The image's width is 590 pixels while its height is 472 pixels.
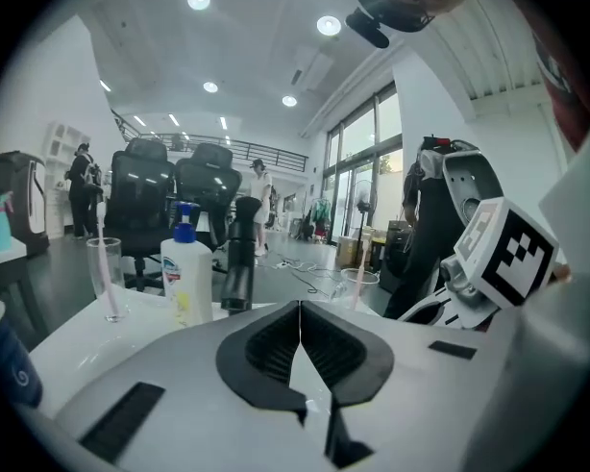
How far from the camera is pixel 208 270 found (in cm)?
18.1

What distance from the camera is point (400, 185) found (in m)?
2.474

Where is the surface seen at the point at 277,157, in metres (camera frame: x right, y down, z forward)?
(-0.767, -3.371, 5.699)

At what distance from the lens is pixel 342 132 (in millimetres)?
4277

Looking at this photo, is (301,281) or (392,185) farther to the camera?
(392,185)

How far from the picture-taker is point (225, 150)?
0.948m

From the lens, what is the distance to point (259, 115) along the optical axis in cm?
489.0

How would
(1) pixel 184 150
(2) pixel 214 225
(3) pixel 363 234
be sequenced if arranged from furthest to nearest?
1. (1) pixel 184 150
2. (3) pixel 363 234
3. (2) pixel 214 225

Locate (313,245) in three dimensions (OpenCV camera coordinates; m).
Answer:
(0.539, 0.279, 4.156)

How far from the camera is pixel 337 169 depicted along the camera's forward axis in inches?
174.06

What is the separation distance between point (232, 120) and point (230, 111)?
37.0 cm

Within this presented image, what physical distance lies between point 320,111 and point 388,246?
5255mm

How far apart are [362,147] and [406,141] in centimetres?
171.0

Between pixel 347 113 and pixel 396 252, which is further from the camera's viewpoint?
pixel 347 113

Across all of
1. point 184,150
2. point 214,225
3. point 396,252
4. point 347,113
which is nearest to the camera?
point 214,225

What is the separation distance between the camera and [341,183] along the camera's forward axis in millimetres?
4299

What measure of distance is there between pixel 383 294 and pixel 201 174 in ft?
7.108

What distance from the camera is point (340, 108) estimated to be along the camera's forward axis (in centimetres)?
370.4

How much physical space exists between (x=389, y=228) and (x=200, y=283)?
1920 mm

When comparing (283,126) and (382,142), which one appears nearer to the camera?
(382,142)

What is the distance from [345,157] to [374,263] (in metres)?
3.521

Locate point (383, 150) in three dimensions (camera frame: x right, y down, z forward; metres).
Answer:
(2.045, -1.954, 2.717)

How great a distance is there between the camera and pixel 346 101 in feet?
11.035
